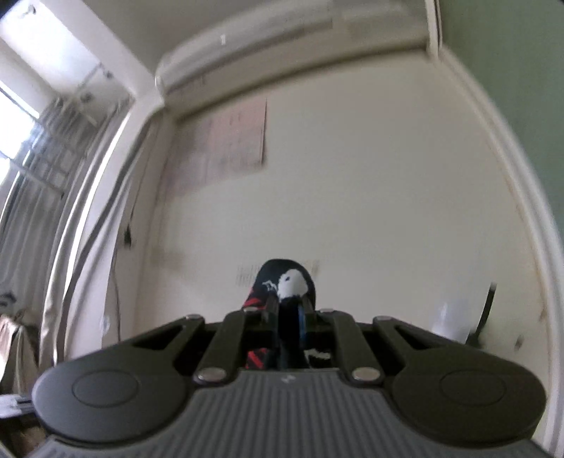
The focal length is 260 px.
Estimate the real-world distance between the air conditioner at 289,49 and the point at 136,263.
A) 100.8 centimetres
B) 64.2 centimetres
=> A) 100.8 centimetres
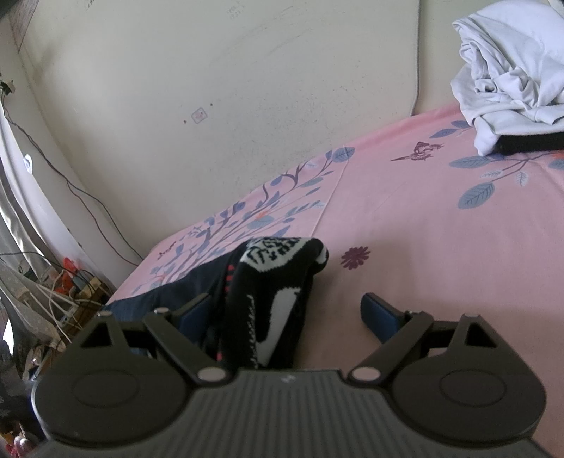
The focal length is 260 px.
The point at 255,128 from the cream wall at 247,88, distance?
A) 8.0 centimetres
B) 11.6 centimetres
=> A) 8.0 centimetres
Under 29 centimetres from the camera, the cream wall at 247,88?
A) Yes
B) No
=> B) No
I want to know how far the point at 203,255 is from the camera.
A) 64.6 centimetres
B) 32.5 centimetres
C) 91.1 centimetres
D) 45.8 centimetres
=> D) 45.8 centimetres
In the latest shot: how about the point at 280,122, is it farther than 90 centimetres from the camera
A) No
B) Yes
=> A) No
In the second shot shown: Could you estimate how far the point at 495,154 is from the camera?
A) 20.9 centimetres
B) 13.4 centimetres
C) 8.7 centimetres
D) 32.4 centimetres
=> A) 20.9 centimetres
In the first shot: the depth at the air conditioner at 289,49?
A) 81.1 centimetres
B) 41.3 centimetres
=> A) 81.1 centimetres
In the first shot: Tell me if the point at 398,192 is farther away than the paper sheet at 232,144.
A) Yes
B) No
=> B) No
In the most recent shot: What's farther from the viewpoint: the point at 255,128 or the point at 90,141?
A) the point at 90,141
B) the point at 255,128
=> A) the point at 90,141
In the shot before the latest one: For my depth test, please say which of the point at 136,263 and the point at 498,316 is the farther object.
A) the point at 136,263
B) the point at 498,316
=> A) the point at 136,263
